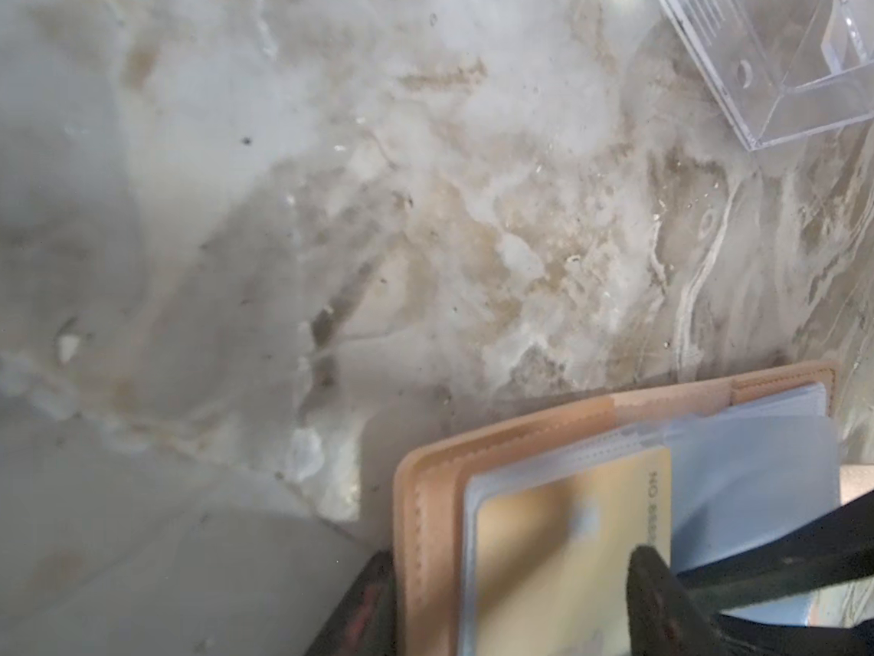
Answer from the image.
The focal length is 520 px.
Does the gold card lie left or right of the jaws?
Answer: Right.
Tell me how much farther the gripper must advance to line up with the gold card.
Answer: Roughly 1.3 cm.
